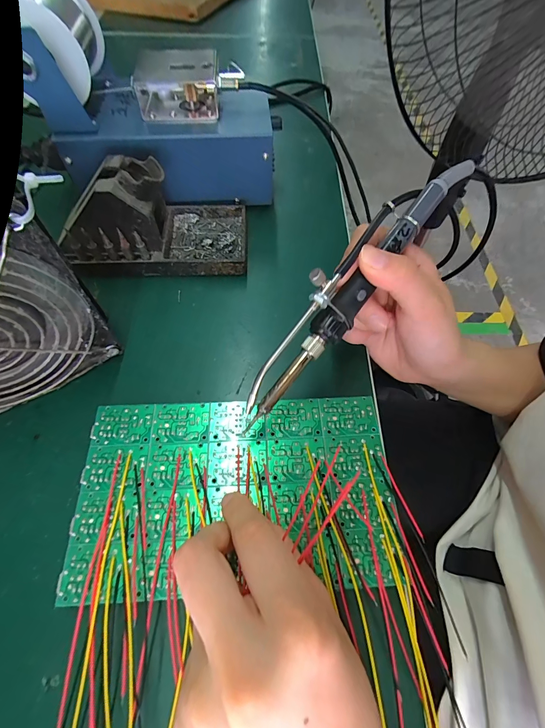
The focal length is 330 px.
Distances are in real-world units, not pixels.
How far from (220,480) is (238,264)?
0.563 ft

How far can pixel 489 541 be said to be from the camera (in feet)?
0.924

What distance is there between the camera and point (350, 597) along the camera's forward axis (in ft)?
0.527

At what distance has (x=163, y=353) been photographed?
24.2 cm

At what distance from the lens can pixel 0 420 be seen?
21.4 cm

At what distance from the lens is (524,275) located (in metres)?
1.354

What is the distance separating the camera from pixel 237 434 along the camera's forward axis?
7.88 inches

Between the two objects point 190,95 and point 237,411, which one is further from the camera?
point 190,95

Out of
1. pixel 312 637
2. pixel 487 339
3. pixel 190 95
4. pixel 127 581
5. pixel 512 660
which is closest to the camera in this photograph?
pixel 312 637

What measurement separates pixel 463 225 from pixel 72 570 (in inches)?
65.25

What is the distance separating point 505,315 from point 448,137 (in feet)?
3.354

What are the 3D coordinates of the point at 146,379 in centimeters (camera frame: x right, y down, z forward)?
(-8.9, 1.0, 22.9)

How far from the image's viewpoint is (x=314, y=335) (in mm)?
185

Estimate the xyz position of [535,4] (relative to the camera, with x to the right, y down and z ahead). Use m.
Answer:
(0.211, -0.289, 0.261)

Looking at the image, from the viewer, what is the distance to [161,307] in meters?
0.263

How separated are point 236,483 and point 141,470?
2.18 inches

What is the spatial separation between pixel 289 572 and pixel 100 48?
1.368ft

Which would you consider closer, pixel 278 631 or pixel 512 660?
pixel 278 631

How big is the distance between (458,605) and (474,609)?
0.018 m

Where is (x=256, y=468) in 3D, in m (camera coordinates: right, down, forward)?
(-0.009, 0.061, 0.191)

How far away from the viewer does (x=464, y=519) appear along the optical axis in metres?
0.309

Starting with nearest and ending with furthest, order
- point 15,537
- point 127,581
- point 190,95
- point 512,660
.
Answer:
1. point 127,581
2. point 15,537
3. point 512,660
4. point 190,95

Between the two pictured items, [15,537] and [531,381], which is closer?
[15,537]
